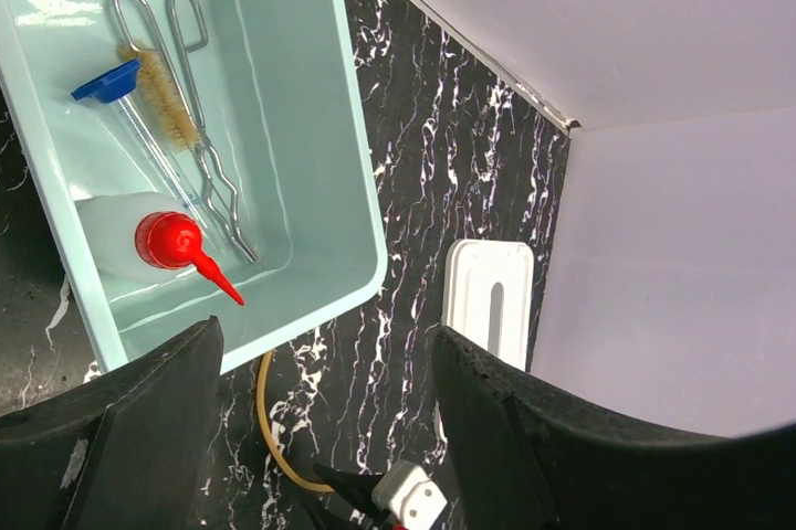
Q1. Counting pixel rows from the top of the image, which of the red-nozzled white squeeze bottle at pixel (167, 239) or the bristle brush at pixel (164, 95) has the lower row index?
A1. the bristle brush

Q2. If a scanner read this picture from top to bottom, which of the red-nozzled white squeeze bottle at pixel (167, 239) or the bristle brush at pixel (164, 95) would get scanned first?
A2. the bristle brush

